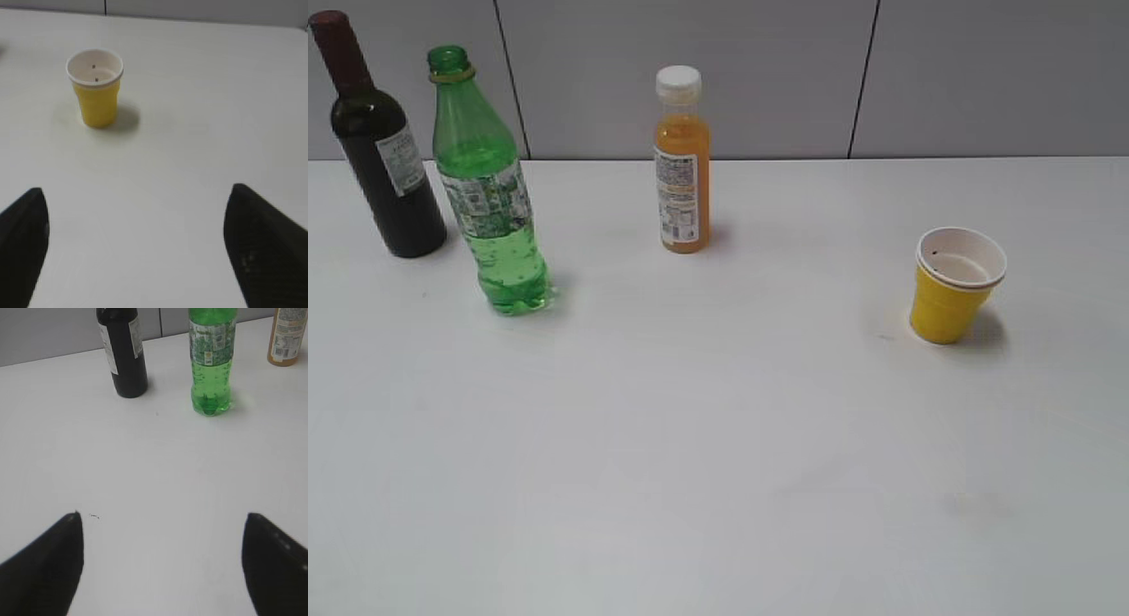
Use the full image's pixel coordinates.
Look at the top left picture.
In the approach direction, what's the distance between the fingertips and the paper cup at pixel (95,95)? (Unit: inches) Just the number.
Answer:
11.7
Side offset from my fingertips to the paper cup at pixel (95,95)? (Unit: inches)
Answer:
left 1.8
